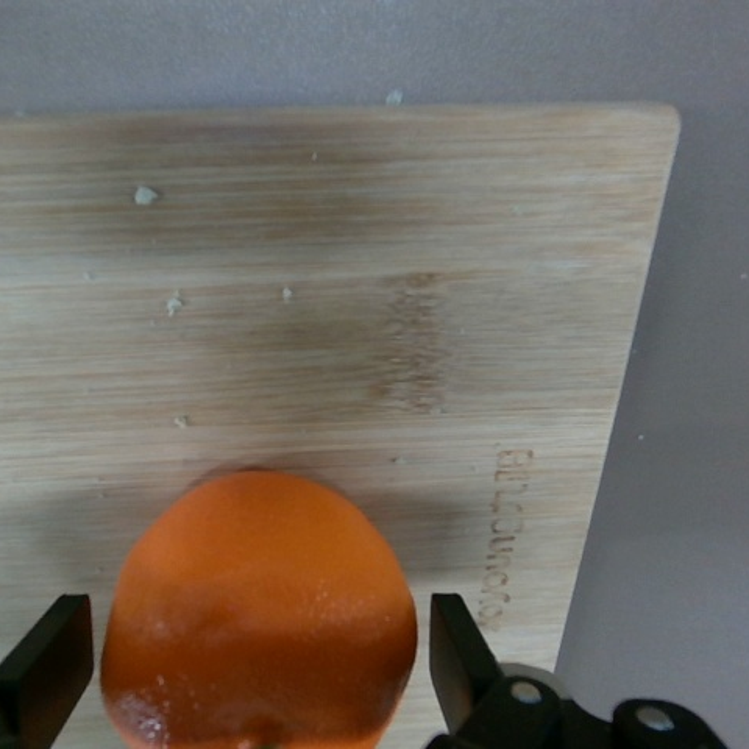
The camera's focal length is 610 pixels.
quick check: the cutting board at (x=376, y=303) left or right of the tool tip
I'd say right.
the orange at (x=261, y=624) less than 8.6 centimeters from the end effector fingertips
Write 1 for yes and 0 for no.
1
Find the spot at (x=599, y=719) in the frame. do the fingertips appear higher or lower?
The fingertips are higher in the frame.
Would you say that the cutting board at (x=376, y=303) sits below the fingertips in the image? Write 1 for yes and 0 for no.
0.
